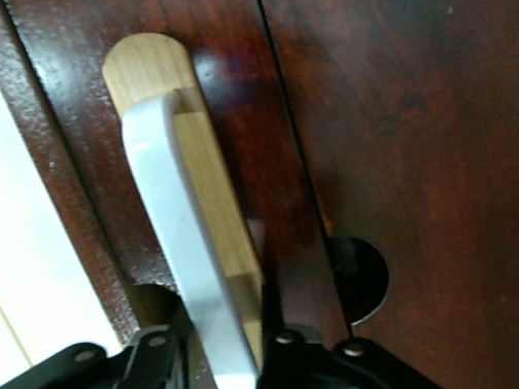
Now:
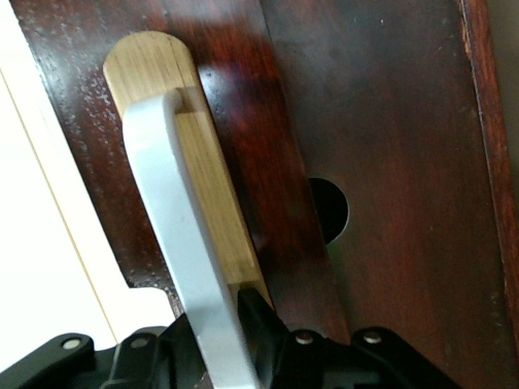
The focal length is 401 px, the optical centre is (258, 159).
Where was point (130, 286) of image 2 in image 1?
moved
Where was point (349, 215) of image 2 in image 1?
[391, 284]
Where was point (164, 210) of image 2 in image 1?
moved
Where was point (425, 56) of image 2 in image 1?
[512, 61]
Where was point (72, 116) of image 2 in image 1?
moved
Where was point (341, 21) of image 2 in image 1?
[388, 9]
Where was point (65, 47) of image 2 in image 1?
moved
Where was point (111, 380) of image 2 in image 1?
on the gripper
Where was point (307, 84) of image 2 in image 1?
[335, 104]
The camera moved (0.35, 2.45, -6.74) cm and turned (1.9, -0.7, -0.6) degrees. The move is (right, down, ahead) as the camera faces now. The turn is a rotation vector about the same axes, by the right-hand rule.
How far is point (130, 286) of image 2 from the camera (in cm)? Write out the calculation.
In image 1: it moved, so can't triangulate
Depth by eye ≈ 16.0 cm
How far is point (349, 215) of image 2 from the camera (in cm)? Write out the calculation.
In image 1: (391, 284)
Lens distortion: small
With the camera's turn undone = (391, 284) rotated by (-1.9, 0.7, 0.6) degrees = (397, 301)
Disparity in y = 301 − 215 = 86 px
Pixels from centre = 301 − 159 = 142 px
Depth = (focal length × move down − pixels from centre × move ahead) / disparity = (401 × 2.45 − 142 × (-6.74)) / 86 = (982.45 − (-957.08)) / 86 = 1939.53 / 86 = 22.6 cm
